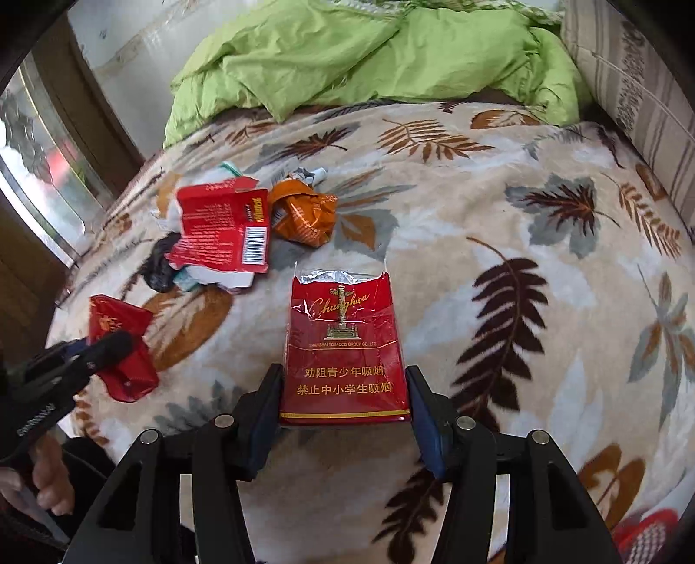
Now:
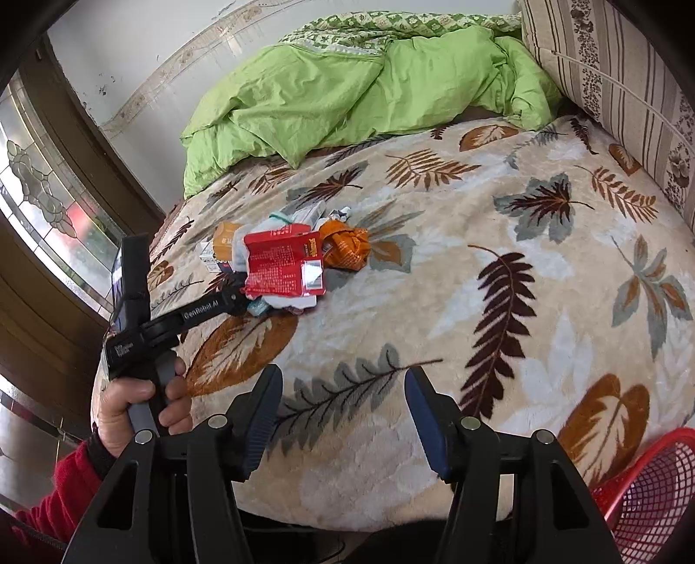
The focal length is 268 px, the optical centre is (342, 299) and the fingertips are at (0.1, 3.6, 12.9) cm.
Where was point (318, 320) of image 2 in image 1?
[255, 307]
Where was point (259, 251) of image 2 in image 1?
[194, 209]
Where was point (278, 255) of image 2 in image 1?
[215, 215]
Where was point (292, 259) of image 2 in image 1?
[231, 223]
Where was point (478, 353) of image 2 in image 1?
[457, 395]
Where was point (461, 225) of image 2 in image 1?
[461, 211]
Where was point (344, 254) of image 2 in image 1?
[298, 224]
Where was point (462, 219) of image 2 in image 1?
[463, 203]
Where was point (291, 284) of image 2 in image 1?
[226, 255]
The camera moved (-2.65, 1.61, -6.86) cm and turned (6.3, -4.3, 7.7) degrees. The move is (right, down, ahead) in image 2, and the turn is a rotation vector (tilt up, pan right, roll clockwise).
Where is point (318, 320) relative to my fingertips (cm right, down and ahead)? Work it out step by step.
Same point in image 1: (255, 307)
Lens distortion: too large to triangulate
Estimated depth ≈ 27.7 cm
Right of the camera = (x - centre x) × depth / focal length = (318 - 342) × 27.7 / 268 = -2.5 cm
Down from the camera = (y - centre y) × depth / focal length = (320 - 299) × 27.7 / 268 = 2.2 cm
Offset = (right, down, depth) - fingertips = (-2.5, 2.2, 27.7) - (0.1, 3.6, 12.9) = (-2.6, -1.4, 14.8) cm
Is that point where the fingertips would close? no
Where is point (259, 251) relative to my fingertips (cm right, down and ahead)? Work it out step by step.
Same point in image 1: (194, 209)
Lens distortion: too large to triangulate
Estimated depth ≈ 26.5 cm
Right of the camera ≈ -8.6 cm
Down from the camera ≈ -5.0 cm
Offset = (right, down, depth) - fingertips = (-8.6, -5.0, 26.5) - (0.1, 3.6, 12.9) = (-8.7, -8.6, 13.6) cm
Is that point where the fingertips would close? no
